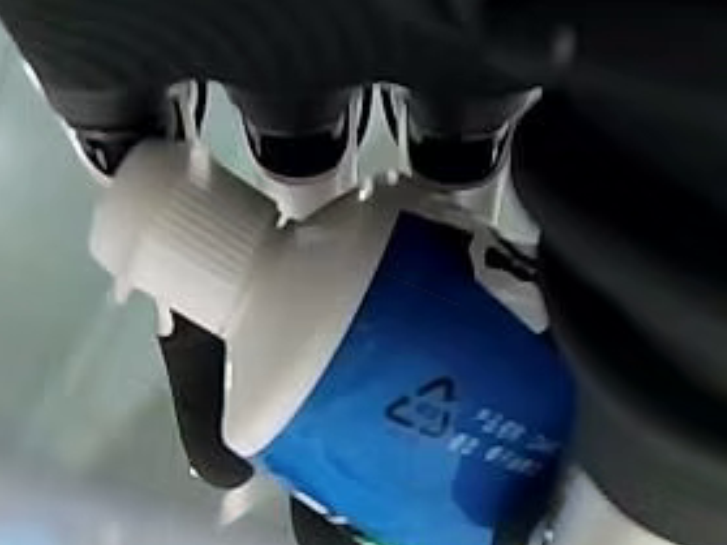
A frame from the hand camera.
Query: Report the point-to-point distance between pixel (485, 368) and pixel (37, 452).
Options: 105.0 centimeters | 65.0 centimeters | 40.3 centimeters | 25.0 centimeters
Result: 40.3 centimeters
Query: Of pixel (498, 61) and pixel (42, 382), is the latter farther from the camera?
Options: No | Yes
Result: Yes
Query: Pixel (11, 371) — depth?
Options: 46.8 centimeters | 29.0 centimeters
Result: 46.8 centimeters
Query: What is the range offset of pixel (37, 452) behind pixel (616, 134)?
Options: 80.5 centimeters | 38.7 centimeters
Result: 38.7 centimeters
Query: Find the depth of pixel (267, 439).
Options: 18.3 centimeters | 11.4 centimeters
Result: 11.4 centimeters
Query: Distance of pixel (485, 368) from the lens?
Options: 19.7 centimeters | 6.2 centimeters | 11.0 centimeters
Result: 11.0 centimeters
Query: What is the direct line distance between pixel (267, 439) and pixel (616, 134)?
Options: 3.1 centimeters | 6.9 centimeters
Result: 6.9 centimeters
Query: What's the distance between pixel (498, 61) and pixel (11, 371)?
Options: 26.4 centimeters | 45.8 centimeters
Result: 45.8 centimeters
